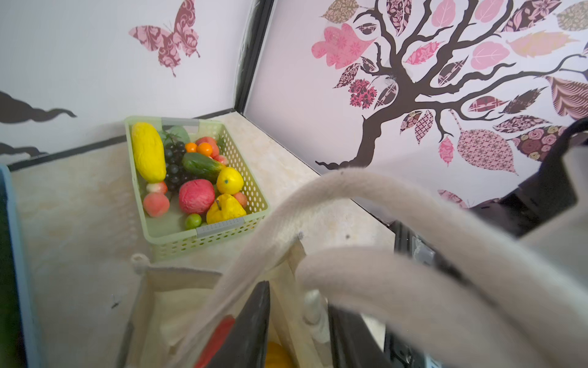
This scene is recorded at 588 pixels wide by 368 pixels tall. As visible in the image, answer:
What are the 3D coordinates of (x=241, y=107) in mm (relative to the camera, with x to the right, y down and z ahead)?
(-227, -256, 831)

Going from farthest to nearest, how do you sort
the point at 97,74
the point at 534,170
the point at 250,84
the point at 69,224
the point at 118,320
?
the point at 250,84
the point at 534,170
the point at 97,74
the point at 69,224
the point at 118,320

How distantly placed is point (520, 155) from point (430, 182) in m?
0.204

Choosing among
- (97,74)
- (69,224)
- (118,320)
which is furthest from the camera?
(97,74)

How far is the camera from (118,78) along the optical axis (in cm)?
45.5

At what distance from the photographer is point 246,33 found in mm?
693

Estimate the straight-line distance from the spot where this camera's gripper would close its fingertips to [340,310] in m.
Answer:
0.029

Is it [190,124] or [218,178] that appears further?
[190,124]

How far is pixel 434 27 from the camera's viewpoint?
49.9 cm

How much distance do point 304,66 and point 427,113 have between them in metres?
0.395

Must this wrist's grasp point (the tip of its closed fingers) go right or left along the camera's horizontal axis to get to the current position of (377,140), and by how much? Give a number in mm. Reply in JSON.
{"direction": "right", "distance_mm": 259}

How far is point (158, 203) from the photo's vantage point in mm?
375

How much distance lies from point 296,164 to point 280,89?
10.40 inches

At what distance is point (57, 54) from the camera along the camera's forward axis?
0.356 meters

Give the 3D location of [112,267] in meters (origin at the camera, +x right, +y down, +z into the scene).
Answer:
(-0.283, 0.132, 0.314)

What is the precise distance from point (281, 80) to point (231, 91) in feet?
0.667

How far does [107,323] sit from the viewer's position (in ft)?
0.896

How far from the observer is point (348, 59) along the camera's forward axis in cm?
61.2

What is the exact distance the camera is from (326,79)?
661 mm

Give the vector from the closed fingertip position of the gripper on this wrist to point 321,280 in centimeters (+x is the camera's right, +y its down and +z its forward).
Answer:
(1.0, -1.1, -1.1)

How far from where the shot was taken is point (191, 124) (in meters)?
0.504

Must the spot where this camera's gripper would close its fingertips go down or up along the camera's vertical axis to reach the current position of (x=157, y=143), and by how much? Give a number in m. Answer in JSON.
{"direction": "up", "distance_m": 0.109}

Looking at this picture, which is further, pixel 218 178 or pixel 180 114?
pixel 180 114

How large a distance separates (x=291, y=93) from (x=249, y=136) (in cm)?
20.8

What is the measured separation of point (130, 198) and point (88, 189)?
0.217 ft

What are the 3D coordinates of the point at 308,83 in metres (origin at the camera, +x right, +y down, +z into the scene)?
(0.039, -0.286, 0.690)

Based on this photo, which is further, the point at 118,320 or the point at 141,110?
the point at 141,110
